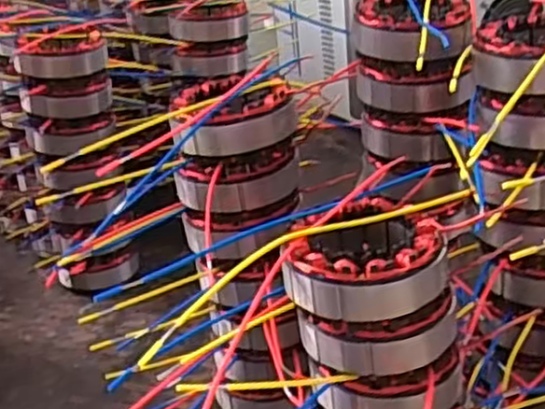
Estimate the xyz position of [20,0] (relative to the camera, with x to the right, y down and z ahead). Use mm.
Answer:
(-320, -258, 940)

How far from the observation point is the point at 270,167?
495mm

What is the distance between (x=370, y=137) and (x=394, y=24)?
94mm

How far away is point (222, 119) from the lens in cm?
47.5

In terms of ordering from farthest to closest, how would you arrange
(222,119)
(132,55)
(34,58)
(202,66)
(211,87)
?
1. (132,55)
2. (202,66)
3. (34,58)
4. (211,87)
5. (222,119)

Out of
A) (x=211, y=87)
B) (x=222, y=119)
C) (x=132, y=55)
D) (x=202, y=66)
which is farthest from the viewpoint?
(x=132, y=55)

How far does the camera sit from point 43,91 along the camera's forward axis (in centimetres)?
69.5

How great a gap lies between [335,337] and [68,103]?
432mm

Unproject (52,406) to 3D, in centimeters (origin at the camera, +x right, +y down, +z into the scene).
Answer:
(-18.7, 17.2, 63.0)

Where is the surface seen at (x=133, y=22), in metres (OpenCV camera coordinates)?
(-0.158, -0.207, 0.846)

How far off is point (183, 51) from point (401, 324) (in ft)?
1.62

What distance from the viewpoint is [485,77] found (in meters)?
0.46

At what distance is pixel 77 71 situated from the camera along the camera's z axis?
2.306ft

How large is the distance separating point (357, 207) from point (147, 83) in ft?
1.70

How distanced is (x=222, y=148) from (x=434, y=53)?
16.7 cm

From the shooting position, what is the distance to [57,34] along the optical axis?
2.379ft

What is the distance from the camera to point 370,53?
544mm

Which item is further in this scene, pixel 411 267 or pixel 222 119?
pixel 222 119

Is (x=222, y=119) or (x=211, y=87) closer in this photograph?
(x=222, y=119)

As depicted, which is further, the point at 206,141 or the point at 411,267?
the point at 206,141

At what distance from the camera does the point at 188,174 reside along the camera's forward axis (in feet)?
1.64

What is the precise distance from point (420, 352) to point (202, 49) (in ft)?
1.62

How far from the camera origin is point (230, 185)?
491 millimetres
